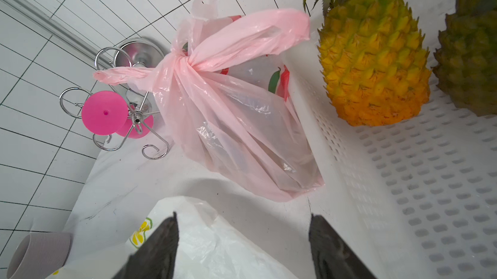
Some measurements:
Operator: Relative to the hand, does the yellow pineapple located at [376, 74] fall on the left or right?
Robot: The yellow pineapple located at [376, 74]? right.
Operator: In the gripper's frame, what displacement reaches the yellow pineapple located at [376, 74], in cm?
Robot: You'd move 12.5 cm to the right, 3.2 cm up and 12.5 cm forward.
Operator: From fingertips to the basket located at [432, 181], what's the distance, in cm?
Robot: My estimate: 23.5 cm.
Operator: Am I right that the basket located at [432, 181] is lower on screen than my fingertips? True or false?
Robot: False.
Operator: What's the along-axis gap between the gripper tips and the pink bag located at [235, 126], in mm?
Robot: That'd be 116 mm.
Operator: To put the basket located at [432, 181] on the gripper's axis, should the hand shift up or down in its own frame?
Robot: In the gripper frame, pointing straight at the basket located at [432, 181] requires the gripper to move down.
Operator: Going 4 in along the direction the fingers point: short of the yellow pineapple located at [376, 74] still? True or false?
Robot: True.
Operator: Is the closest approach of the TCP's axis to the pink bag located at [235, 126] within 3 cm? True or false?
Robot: True.
